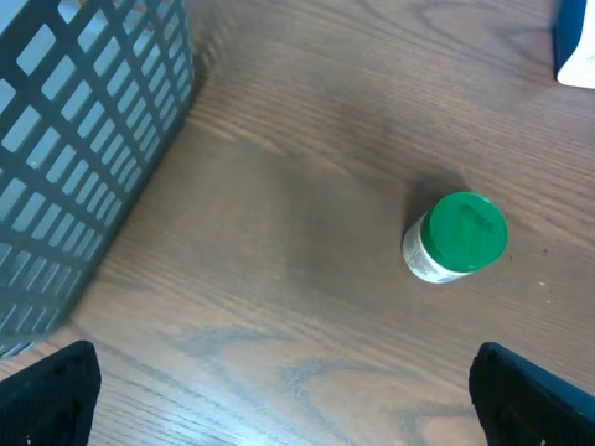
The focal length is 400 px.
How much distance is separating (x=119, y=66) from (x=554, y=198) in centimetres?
44.2

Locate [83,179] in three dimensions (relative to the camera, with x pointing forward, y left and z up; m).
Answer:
(0.286, 0.156, 0.032)

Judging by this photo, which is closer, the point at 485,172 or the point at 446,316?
the point at 446,316

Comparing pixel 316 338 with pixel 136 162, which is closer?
pixel 136 162

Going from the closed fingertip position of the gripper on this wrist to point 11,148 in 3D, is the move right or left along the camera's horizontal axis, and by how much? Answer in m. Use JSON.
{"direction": "left", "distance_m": 0.146}

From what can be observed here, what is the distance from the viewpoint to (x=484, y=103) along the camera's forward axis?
0.473 meters

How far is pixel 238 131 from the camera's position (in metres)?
0.447

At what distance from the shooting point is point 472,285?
410mm

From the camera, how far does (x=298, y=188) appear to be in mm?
430

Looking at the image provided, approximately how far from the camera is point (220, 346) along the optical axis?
38.0cm

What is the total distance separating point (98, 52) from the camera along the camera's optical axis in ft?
0.793

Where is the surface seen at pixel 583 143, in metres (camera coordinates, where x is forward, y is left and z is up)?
(0.464, -0.323, 0.091)

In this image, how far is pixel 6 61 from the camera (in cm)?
17.9

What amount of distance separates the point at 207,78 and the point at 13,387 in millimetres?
446

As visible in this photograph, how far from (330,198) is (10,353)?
317 millimetres

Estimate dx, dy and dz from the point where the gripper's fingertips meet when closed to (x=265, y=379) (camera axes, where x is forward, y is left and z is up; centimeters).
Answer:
(27.8, 2.5, -11.2)

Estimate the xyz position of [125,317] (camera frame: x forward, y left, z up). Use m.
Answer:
(0.383, 0.166, -0.092)

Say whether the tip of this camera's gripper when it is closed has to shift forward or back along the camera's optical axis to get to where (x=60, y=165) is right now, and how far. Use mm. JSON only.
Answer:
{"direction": "forward", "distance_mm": 157}

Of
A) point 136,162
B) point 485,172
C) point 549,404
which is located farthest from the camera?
point 485,172

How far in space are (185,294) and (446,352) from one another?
259 mm

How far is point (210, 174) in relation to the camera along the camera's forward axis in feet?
1.413

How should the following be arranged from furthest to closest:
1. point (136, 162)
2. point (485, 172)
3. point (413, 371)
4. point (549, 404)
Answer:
point (485, 172) > point (413, 371) > point (136, 162) > point (549, 404)

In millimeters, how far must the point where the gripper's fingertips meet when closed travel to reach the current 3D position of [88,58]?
227

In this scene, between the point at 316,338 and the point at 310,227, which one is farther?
the point at 310,227

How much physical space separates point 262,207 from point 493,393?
349mm

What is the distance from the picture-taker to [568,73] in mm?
469
